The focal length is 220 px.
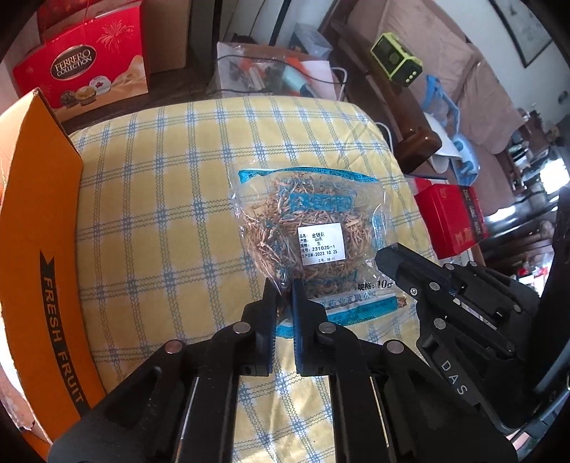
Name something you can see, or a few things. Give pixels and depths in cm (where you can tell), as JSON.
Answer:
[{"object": "yellow checked cushion", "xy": [160, 199], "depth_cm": 14.5}, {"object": "orange fruit box", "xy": [39, 228]}]

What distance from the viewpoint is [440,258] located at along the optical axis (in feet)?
0.890

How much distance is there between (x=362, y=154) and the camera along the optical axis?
22.0 cm

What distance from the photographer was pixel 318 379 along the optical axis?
13.6cm

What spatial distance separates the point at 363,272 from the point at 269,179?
9.0 centimetres

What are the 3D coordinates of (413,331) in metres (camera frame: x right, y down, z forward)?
(0.129, 0.102, 0.173)

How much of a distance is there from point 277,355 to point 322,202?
0.363 feet

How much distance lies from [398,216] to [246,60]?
1.631ft

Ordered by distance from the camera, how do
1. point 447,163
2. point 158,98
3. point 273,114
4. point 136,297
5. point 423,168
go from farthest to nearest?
point 447,163, point 423,168, point 158,98, point 273,114, point 136,297

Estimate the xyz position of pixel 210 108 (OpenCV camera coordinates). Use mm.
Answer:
(-70, -116, 181)

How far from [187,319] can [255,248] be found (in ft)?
0.221

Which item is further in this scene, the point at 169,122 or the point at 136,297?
the point at 169,122

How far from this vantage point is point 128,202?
136 millimetres

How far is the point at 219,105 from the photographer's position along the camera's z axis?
0.608ft

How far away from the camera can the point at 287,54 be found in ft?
1.519

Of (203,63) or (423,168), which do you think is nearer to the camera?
(203,63)

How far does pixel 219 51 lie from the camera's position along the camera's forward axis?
374 millimetres

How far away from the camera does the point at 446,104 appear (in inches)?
22.05
